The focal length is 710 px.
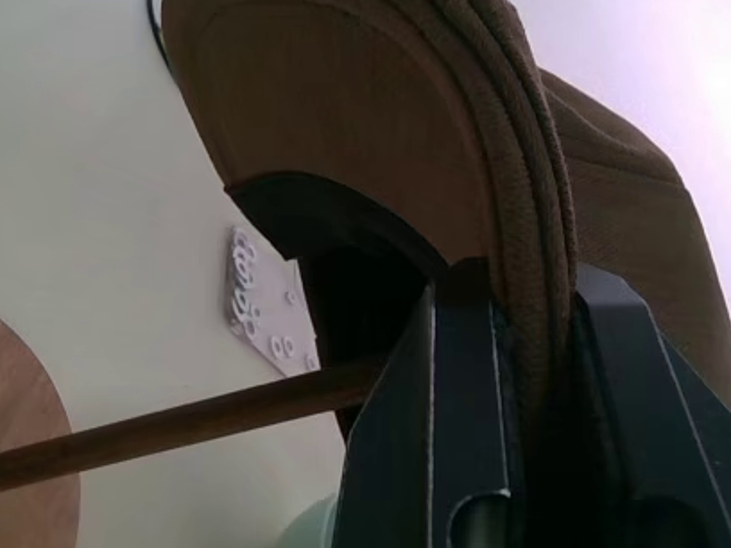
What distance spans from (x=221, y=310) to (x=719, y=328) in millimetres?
361

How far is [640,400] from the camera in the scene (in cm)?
6.4

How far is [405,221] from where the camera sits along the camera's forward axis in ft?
0.415

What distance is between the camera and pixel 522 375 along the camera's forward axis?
73mm

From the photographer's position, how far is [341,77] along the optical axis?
0.386 ft

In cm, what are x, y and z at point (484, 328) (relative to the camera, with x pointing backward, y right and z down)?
(-7.1, 1.2, 0.5)

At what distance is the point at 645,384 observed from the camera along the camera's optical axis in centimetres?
6.5

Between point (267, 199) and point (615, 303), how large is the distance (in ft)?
0.369

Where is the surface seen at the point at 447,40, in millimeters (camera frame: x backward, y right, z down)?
(-83, 10, -28)

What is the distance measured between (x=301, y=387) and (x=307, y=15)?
94mm

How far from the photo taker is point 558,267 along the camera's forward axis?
75 millimetres

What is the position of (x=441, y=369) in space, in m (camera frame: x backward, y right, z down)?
(-0.067, 0.007, 0.009)

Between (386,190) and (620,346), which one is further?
(386,190)

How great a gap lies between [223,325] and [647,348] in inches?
16.17

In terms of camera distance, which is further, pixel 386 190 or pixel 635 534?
pixel 386 190

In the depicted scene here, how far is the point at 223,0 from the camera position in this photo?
0.128 m

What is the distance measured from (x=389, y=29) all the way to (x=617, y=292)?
4.4 cm

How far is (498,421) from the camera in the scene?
0.063 m

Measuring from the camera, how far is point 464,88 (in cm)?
8.1
